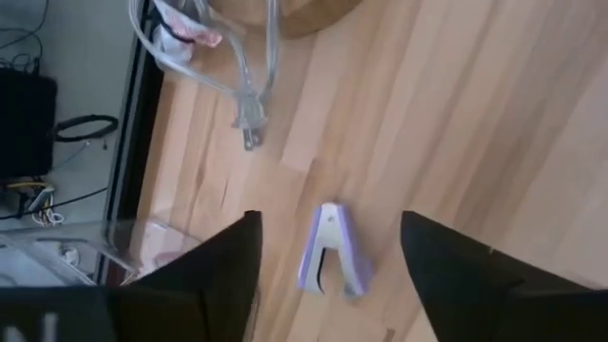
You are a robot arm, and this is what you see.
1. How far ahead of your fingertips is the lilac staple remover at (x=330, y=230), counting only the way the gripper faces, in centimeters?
7
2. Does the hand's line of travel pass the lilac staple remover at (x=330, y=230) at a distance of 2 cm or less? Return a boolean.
False
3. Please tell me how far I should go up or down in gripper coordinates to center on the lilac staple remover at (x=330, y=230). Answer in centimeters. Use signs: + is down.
4
